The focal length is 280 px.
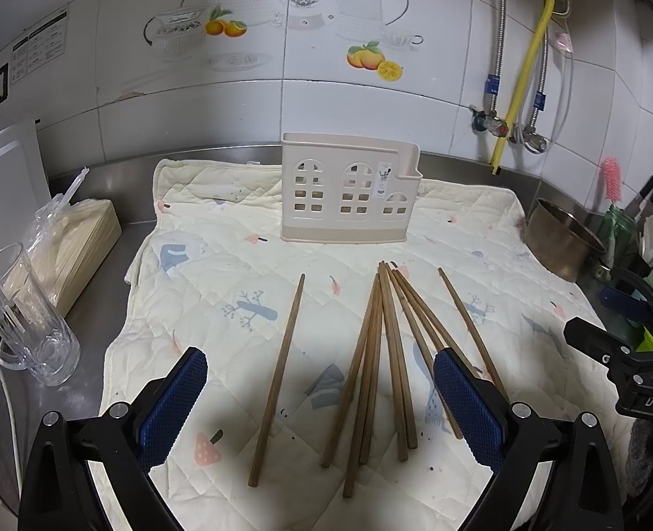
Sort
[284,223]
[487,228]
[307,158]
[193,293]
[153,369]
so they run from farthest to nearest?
[487,228] > [284,223] > [307,158] > [193,293] > [153,369]

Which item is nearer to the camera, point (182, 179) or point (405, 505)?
point (405, 505)

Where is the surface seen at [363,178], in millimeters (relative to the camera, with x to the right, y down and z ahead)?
(48, -111, 347)

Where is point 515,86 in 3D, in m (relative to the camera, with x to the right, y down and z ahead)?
(0.402, -0.380, 0.405)

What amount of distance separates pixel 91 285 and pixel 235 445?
30.9 cm

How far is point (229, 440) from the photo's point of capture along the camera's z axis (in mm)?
175

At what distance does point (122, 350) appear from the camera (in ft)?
0.687

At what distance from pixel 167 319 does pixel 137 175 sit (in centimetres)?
28.3

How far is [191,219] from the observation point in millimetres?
397

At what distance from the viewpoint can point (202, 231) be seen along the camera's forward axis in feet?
1.256

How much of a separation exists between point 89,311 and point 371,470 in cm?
35.9

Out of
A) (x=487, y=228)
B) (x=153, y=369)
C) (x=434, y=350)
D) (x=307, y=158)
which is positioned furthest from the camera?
(x=487, y=228)

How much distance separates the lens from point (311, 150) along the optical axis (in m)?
0.319

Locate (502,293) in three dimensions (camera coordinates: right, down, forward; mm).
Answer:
(251, 39, 343)

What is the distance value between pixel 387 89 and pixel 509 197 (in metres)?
0.373

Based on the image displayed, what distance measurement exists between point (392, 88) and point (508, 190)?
14.09 inches

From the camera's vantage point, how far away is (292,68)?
0.361 meters

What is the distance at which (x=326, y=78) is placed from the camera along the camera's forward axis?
0.381m

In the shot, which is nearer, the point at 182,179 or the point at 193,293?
the point at 193,293

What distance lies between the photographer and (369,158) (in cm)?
33.0

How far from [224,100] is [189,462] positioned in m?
0.466

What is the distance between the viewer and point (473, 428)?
2.70 inches

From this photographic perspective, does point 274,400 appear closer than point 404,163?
Yes
